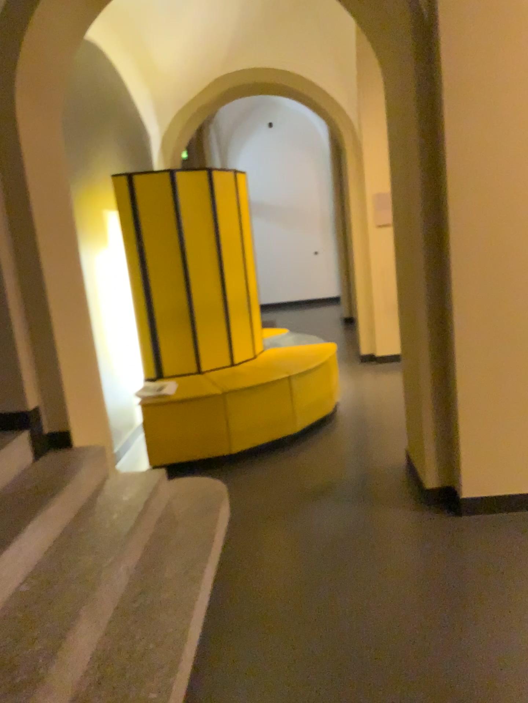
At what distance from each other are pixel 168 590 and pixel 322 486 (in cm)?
132

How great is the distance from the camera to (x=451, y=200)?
2.62 metres

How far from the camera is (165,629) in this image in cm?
204

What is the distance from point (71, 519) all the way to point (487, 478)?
6.27 ft

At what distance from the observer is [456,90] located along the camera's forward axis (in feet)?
8.23

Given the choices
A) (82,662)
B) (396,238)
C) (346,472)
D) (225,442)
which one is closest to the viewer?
(82,662)

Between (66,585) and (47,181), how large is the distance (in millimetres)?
2017

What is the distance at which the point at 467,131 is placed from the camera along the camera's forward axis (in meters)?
2.53

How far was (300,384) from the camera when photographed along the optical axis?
412cm

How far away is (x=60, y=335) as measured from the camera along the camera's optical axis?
3.06 meters

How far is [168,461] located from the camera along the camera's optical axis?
371 centimetres

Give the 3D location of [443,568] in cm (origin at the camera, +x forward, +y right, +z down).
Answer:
(246, 75, 93)

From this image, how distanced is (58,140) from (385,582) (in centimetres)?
274

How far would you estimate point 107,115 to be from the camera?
4453 mm

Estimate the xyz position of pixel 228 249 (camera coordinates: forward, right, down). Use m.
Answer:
(4.40, -0.26, -0.70)

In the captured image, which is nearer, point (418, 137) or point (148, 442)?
point (418, 137)

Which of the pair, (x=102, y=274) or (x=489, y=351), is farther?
(x=102, y=274)

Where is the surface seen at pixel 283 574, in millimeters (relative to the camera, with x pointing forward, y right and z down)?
(2543, 88, 990)

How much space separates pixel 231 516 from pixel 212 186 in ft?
7.78

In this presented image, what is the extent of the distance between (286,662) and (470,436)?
1.35 m

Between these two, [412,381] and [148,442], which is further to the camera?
[148,442]

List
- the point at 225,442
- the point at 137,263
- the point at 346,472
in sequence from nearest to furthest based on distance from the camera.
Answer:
the point at 346,472 < the point at 225,442 < the point at 137,263

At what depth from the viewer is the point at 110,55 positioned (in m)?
4.37
